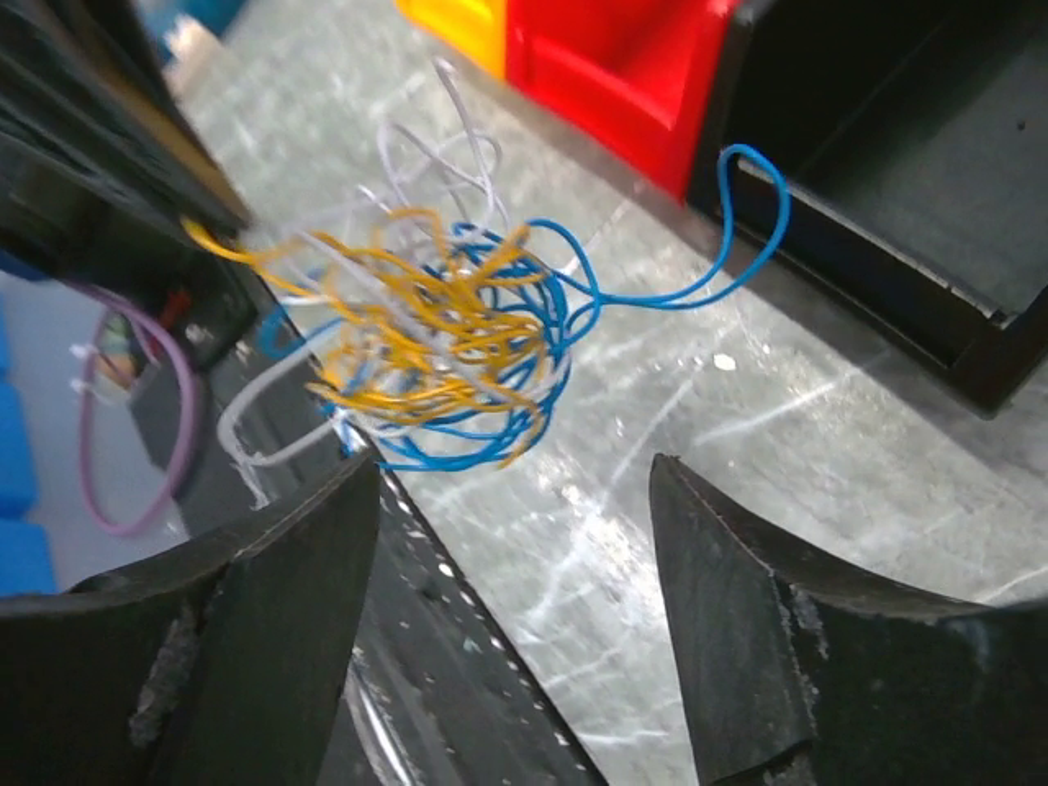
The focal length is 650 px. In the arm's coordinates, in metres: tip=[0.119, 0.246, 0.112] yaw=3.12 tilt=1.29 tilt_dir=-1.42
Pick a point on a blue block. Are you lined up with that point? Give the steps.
Blue block: at (27, 572)
Spot straight below the gripper: (667, 530)
Offset right in the image ~ -0.407 m
Offset up in the image ~ 0.000 m
Image right, in the arm's axes = (cos(yaw), sin(yaw)) = (cos(3.12), sin(3.12)) = (-1.000, 0.022)
Image up, in the arm's axes = (-sin(yaw), cos(yaw)) = (-0.022, -1.000)
Move = offset right * image right + offset up * image up = -0.407 * (-1.000, 0.022) + 0.000 * (-0.022, -1.000) = (0.407, -0.009) m
New position = tip + move = (0.119, 0.246) + (0.407, -0.009) = (0.526, 0.237) m
Length of the move = sqrt(0.407**2 + (-0.009)**2) = 0.407 m
Lined up (within 0.02 m)? 0.407 >= 0.02, so no
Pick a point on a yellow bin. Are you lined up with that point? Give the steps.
Yellow bin: at (478, 36)
Spot straight below the gripper: (667, 530)
Offset right in the image ~ -0.059 m
Offset up in the image ~ 0.229 m
Image right, in the arm's axes = (cos(yaw), sin(yaw)) = (cos(3.12), sin(3.12)) = (-1.000, 0.022)
Image up, in the arm's axes = (-sin(yaw), cos(yaw)) = (-0.022, -1.000)
Move = offset right * image right + offset up * image up = -0.059 * (-1.000, 0.022) + 0.229 * (-0.022, -1.000) = (0.054, -0.230) m
New position = tip + move = (0.119, 0.246) + (0.054, -0.230) = (0.173, 0.016) m
Length of the move = sqrt(0.054**2 + (-0.230)**2) = 0.236 m
Lined up (within 0.02 m)? 0.236 >= 0.02, so no
